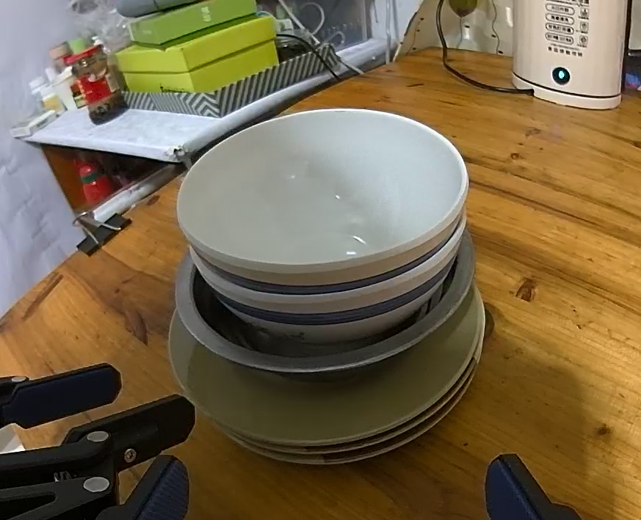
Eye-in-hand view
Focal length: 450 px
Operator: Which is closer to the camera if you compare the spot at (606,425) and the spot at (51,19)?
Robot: The spot at (606,425) is the nearer one.
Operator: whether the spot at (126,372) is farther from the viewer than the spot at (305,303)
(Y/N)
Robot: Y.
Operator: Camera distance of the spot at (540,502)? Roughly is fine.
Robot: Its depth is about 8 centimetres.
